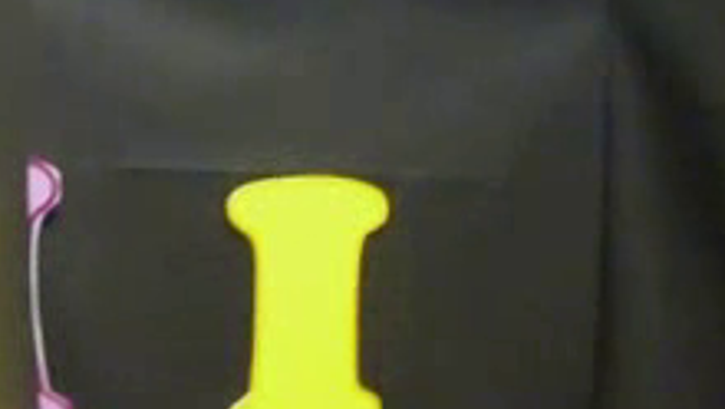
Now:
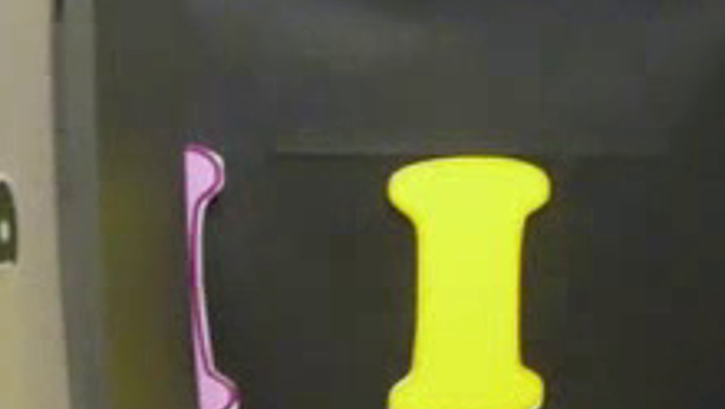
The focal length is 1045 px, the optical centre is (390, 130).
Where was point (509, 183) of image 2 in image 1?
[348, 203]
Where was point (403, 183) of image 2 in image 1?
[242, 201]
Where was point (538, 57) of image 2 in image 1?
[381, 78]
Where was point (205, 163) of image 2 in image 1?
[44, 177]
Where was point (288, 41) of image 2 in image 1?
[130, 53]
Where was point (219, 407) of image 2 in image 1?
out of view
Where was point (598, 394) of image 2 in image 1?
out of view
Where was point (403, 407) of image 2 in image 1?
out of view
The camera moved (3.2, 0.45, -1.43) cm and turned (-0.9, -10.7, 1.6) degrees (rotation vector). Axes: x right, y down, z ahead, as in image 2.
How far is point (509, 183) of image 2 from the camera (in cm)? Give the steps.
Match in image 1: (348, 203)
Lens distortion: too large to triangulate
Depth by eye ≈ 99.3 cm
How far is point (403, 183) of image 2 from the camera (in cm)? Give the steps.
Match in image 1: (242, 201)
Lens distortion: too large to triangulate
Depth by eye ≈ 97.3 cm
